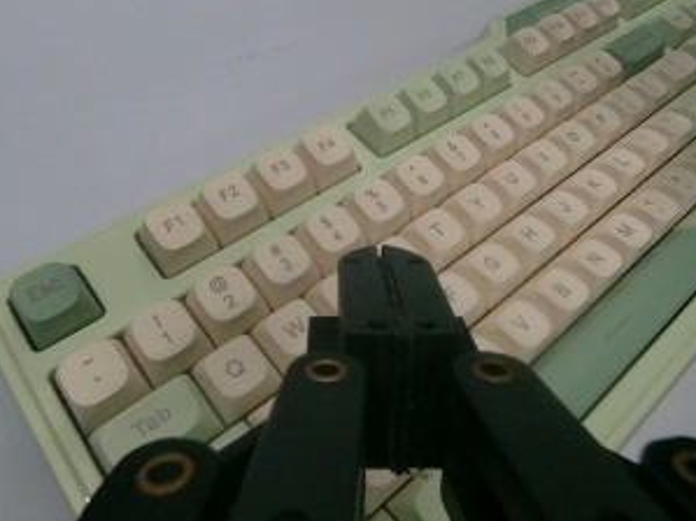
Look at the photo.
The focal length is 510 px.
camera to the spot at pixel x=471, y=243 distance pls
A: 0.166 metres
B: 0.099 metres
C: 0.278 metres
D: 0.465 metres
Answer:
A
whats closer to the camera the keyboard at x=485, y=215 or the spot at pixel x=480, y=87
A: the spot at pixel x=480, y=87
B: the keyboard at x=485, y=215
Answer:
B
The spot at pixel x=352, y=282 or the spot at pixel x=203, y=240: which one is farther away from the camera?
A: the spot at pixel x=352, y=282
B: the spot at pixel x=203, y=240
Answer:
B
